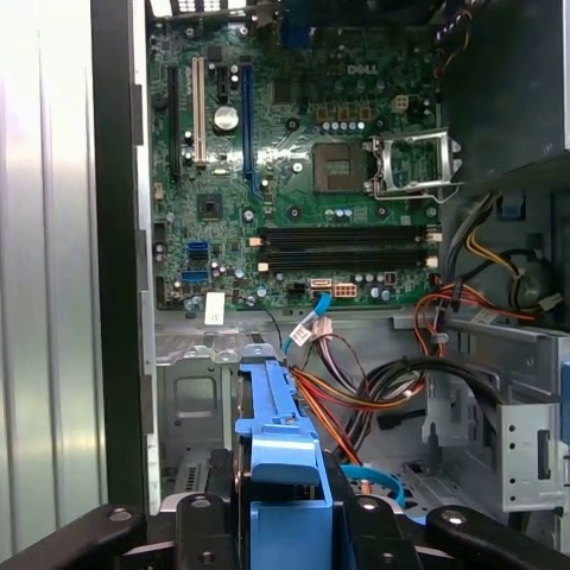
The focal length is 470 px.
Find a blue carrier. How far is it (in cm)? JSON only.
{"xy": [278, 456], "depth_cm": 12.1}
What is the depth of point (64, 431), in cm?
41.5
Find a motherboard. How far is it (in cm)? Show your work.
Pixel: (314, 178)
Edges: (293, 48), (293, 308)
Size in pixels = 308 - 48 = 260 px
Real size ≈ 22.0 cm
Distance from the camera = focal length × real size / size in pixels = 470 × 22.0 / 260 = 39.8 cm
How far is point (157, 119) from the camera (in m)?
0.39
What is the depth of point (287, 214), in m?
0.40
